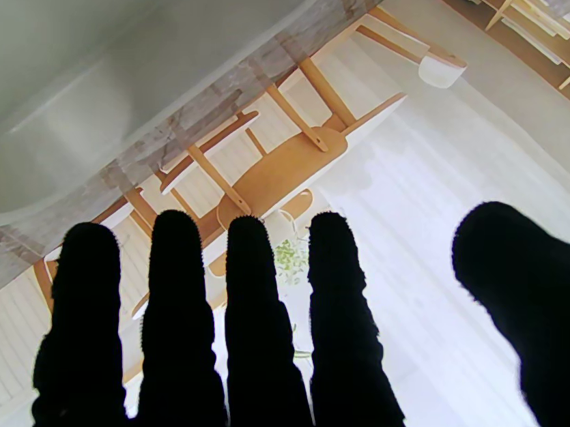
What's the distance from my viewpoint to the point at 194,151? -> 0.458 m.
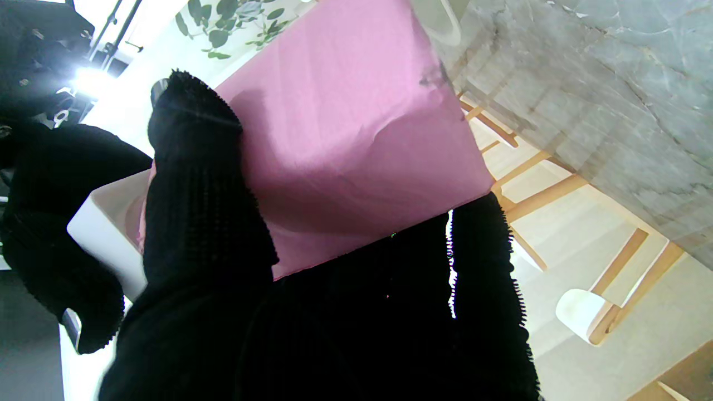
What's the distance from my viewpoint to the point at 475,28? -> 0.297 m.
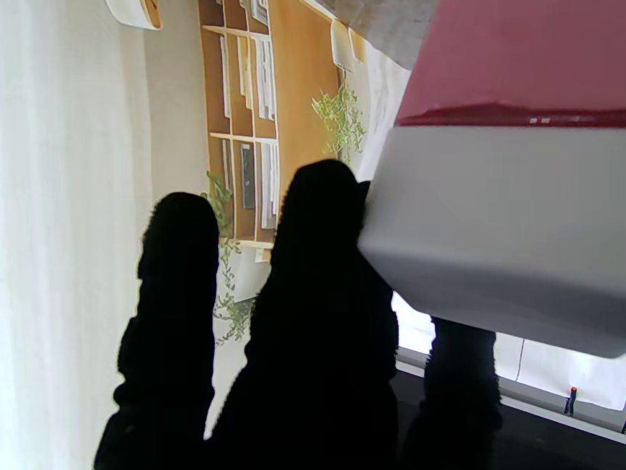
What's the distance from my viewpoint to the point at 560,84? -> 0.067 m.
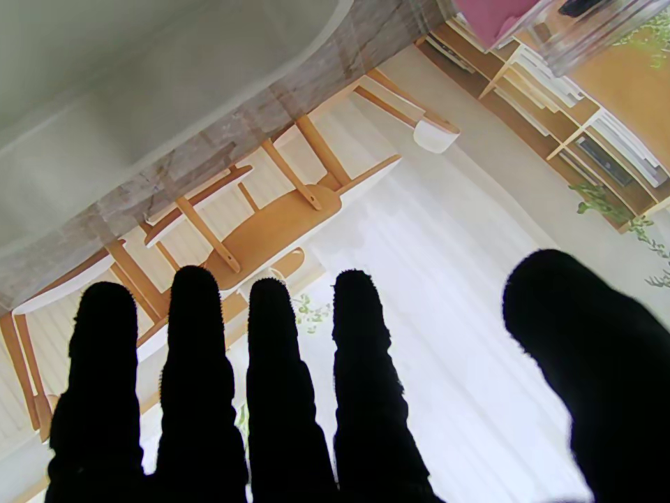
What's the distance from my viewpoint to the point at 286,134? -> 0.475 m.
